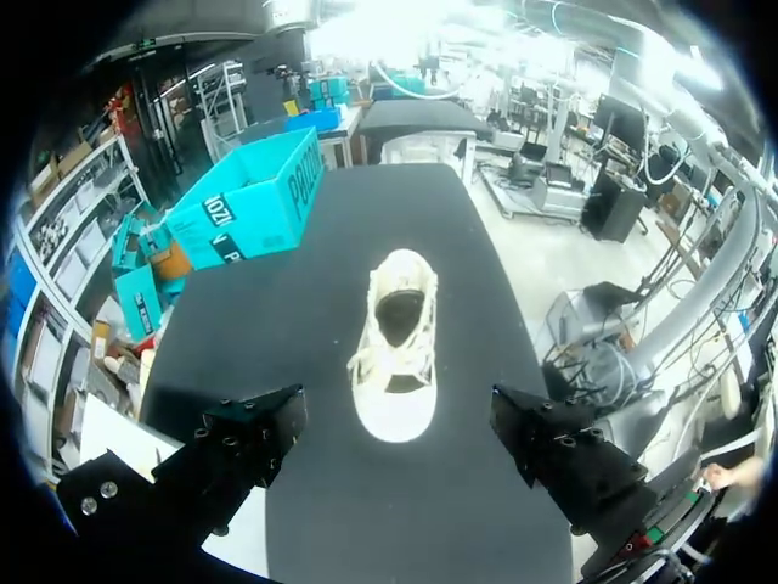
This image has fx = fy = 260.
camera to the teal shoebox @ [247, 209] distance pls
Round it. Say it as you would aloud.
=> fifteen inches
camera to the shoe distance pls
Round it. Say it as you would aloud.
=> ten inches
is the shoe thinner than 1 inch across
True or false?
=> false
